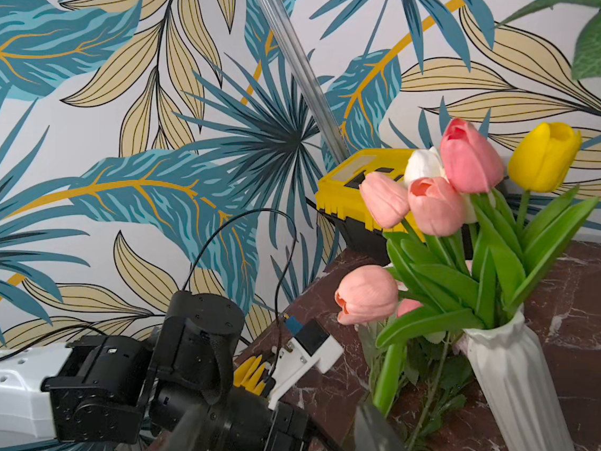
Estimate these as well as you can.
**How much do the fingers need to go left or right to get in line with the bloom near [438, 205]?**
right by 10.2 centimetres

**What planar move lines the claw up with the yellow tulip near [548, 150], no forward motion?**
right by 17.1 centimetres, then up by 2.1 centimetres

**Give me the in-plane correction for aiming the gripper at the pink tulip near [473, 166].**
right by 11.8 centimetres, then up by 1.6 centimetres

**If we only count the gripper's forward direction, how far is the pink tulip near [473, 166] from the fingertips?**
~14.9 centimetres

